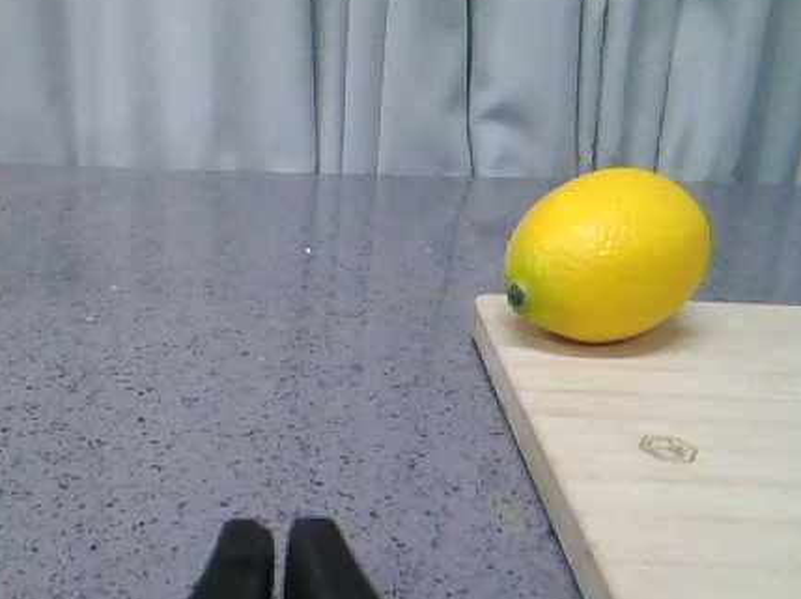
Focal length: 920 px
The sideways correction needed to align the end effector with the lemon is twelve centimetres to the right.
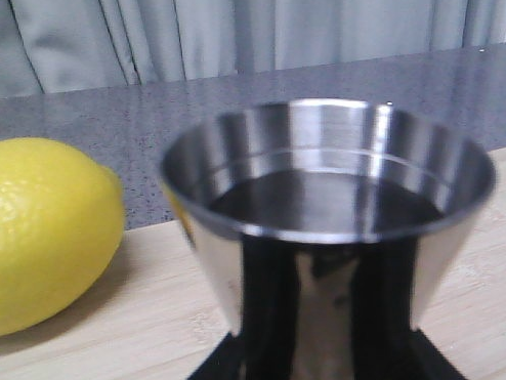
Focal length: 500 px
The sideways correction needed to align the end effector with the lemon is nine centimetres to the left.
